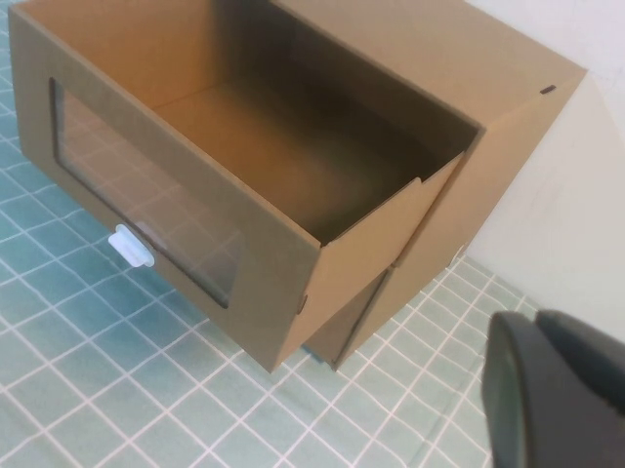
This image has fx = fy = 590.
Work out how far pixel column 461, row 387 is from the camera's viewpoint. In mm, please. Reply in plain English.
Answer:
In this image, the depth of pixel column 461, row 387 is roughly 631 millimeters.
Determine whether pixel column 151, row 284 is positioned farther from the camera than pixel column 154, row 405.
Answer:
Yes.
What is the depth value of pixel column 76, row 384? In mm, please. Reply in plain English.
Answer:
The distance from the camera to pixel column 76, row 384 is 481 millimeters.
